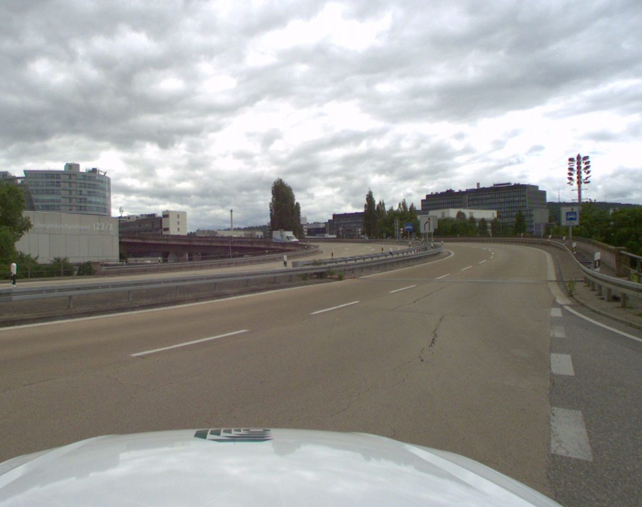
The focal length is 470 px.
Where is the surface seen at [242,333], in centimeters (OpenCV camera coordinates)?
(-155, 152, 878)

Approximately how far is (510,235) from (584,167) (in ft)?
79.1

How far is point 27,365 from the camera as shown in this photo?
224 inches

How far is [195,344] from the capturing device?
7.66 m

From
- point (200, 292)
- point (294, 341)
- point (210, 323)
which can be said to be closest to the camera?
point (294, 341)

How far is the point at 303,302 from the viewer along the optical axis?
46.8 feet

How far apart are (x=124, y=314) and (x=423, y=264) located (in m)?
26.0

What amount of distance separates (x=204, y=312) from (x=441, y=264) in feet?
80.1

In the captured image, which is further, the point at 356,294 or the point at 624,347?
the point at 356,294

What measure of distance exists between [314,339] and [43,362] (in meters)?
4.50

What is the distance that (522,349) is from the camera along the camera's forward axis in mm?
8131

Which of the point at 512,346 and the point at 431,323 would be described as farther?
the point at 431,323

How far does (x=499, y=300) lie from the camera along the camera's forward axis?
14.9m

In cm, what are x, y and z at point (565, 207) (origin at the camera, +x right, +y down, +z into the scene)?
(1989, -389, 4455)

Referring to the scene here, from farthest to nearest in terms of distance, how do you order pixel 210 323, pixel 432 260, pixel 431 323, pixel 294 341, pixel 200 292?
pixel 432 260, pixel 200 292, pixel 431 323, pixel 210 323, pixel 294 341

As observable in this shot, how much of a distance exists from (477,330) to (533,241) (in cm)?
5147

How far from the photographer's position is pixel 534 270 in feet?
86.2

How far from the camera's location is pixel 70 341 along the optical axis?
7424 mm

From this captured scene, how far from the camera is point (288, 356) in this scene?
7060 millimetres

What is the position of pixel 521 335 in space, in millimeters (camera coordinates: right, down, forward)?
(3466, 1463, 9354)

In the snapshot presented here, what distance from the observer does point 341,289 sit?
59.1 ft

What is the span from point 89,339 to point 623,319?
10960mm

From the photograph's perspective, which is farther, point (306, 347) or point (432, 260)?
point (432, 260)
